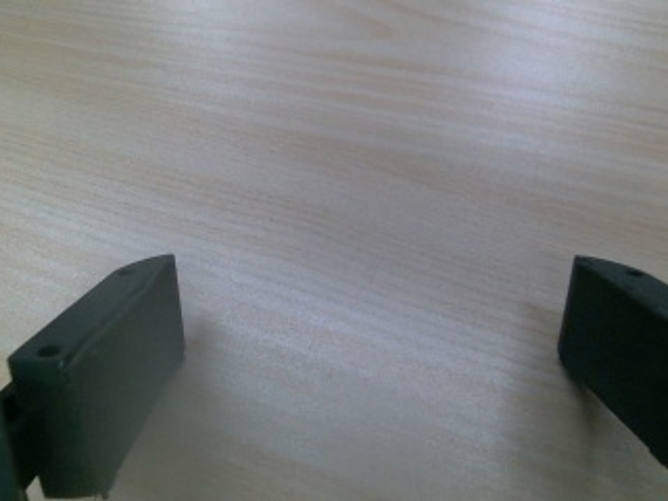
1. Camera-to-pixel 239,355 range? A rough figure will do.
10 centimetres
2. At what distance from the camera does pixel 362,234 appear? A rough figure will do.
11 centimetres
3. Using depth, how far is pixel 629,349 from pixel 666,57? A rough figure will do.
12 centimetres
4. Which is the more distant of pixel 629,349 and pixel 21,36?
pixel 21,36
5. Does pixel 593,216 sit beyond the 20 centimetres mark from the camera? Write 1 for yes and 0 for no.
0
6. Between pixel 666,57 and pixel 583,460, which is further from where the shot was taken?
pixel 666,57
